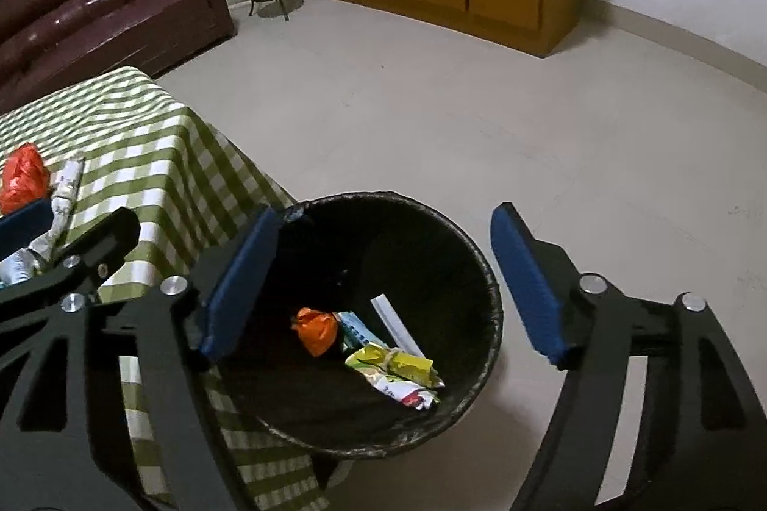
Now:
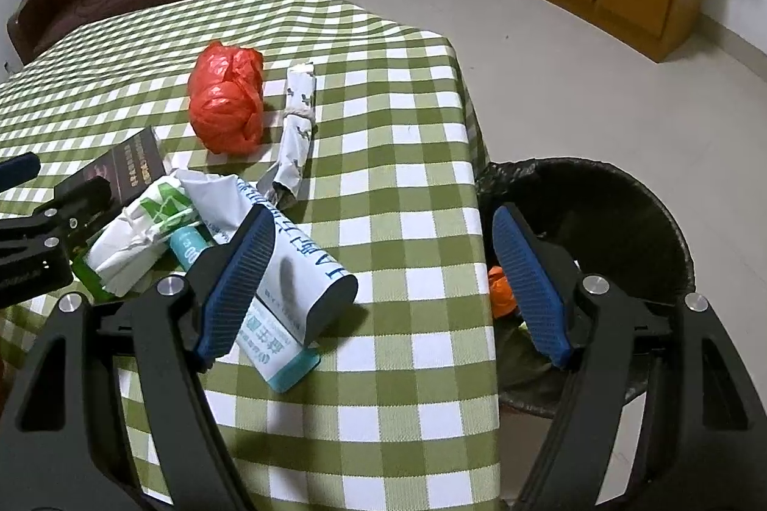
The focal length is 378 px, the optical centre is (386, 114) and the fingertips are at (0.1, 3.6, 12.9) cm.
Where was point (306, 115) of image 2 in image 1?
[66, 196]
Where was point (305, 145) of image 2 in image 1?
[60, 220]
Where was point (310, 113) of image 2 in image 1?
[70, 194]
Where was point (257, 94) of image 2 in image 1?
[36, 185]
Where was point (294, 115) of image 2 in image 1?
[58, 197]
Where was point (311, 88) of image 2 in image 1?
[76, 173]
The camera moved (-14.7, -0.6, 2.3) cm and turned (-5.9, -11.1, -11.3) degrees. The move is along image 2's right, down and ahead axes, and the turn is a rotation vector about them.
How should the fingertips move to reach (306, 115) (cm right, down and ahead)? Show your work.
Same point in image 1: (66, 196)
Lens distortion: too large to triangulate
Depth ≈ 21.2 cm
Right of the camera = (x - centre x) · depth / focal length = (306 - 386) · 21.2 / 378 = -4.5 cm
Down from the camera = (y - centre y) · depth / focal length = (115 - 114) · 21.2 / 378 = 0.1 cm
Offset = (right, down, depth) - fingertips = (-4.5, 0.1, 21.2) - (0.1, 3.6, 12.9) = (-4.6, -3.5, 8.3) cm
If I closed now, would that point be between the fingertips? no
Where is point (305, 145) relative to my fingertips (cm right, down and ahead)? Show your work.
Same point in image 1: (60, 220)
Lens distortion: too large to triangulate
Depth ≈ 19.5 cm
Right of the camera = (x - centre x) · depth / focal length = (305 - 386) · 19.5 / 378 = -4.2 cm
Down from the camera = (y - centre y) · depth / focal length = (145 - 114) · 19.5 / 378 = 1.6 cm
Offset = (right, down, depth) - fingertips = (-4.2, 1.6, 19.5) - (0.1, 3.6, 12.9) = (-4.3, -2.0, 6.6) cm
If I closed now, would that point be between the fingertips? no
